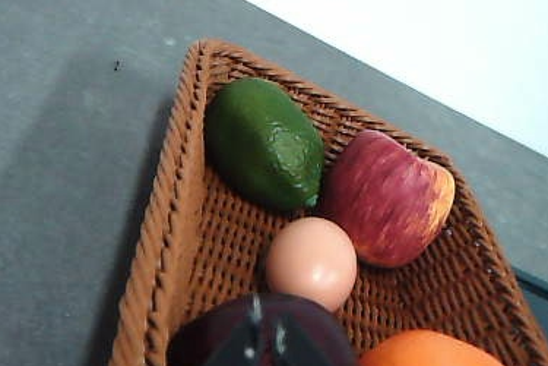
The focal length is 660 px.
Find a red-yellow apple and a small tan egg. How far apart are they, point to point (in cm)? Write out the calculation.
Red-yellow apple: at (385, 198), depth ≈ 35.1 cm
Small tan egg: at (311, 261), depth ≈ 29.8 cm
Gap in the image plane ≈ 4.9 cm
Depth gap = 35.1 - 29.8 = 5.3 cm
Distance = √(gap in the image plane² + depth gap²) = √(4.9² + 5.3²) = 7.2 cm
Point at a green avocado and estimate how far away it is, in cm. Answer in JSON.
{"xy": [265, 141], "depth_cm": 35.4}
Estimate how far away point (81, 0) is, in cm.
50.8
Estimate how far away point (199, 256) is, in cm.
31.9
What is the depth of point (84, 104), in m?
0.395
